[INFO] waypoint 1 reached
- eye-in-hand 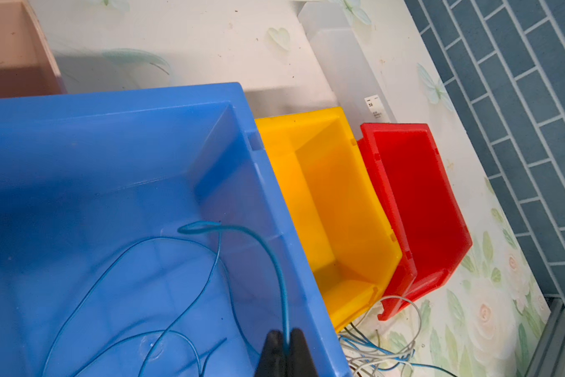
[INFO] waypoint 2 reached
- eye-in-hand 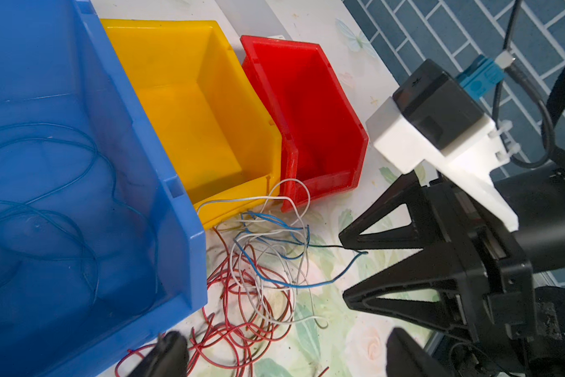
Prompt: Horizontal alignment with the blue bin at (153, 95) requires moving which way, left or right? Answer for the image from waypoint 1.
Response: left

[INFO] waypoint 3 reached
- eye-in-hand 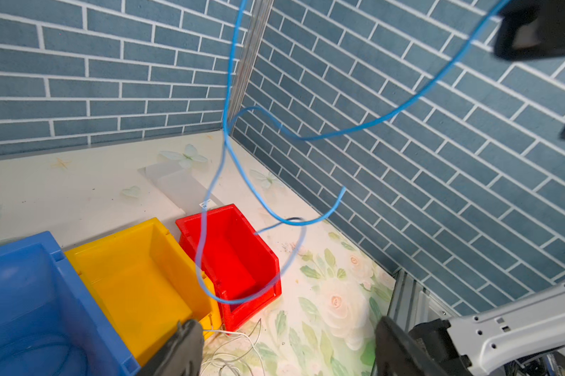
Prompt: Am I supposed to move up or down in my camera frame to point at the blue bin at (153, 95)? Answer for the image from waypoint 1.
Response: up

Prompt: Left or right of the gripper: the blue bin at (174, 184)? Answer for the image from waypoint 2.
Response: left

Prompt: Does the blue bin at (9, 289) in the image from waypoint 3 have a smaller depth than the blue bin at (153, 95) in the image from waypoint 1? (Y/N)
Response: N

